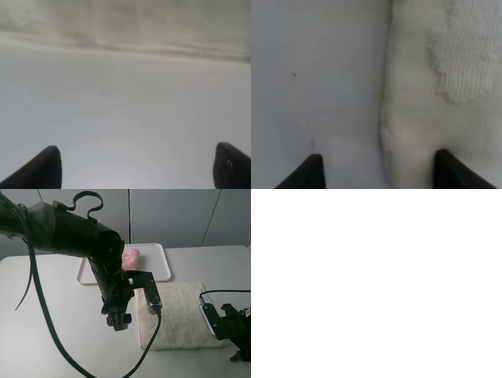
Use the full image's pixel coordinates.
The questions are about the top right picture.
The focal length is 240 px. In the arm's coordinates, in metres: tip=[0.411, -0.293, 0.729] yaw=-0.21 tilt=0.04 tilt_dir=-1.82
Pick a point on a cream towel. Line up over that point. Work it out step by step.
Cream towel: pixel (439, 78)
Where the gripper would land: (384, 156)
Offset right in the picture: about 0.023 m
Offset up in the picture: about 0.043 m
Picture right, in the arm's axes = (cos(yaw), sin(yaw)) = (cos(-0.21), sin(-0.21)) = (0.978, -0.208)
Picture up, in the arm's axes = (-sin(yaw), cos(yaw)) = (0.208, 0.978)
Move = offset right * picture right + offset up * picture up = 0.023 * (0.978, -0.208) + 0.043 * (0.208, 0.978) = (0.031, 0.037) m
New position = tip + move = (0.411, -0.293) + (0.031, 0.037) = (0.442, -0.256) m
Distance to move = sqrt(0.031^2 + 0.037^2) = 0.048 m
Lined up already (within 0.02 m)? 0.048 >= 0.02, so no
